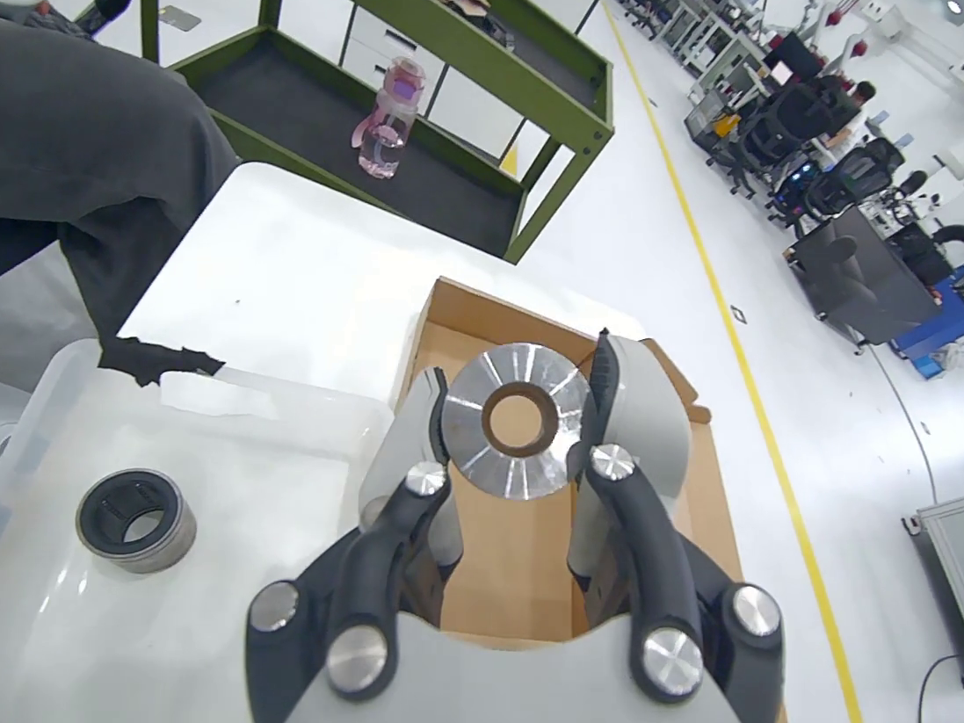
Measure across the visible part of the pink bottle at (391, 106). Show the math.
True size ≈ 22.3 cm
Endpoints: (367, 172), (409, 59)
Size in the image = √((409 - 367)² + (172 - 59)²) = 121 px
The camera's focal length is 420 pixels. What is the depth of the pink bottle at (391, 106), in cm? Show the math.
Depth = focal length · true size / size in the image = 420 · 22.3 / 121 = 77.4 cm
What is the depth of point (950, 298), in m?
3.407
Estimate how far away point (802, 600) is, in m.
1.516
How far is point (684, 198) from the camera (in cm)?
294.6
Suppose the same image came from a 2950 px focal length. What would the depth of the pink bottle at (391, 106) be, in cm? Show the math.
Depth = focal length · true size / size in the image = 2950 · 22.3 / 121 = 543.7 cm
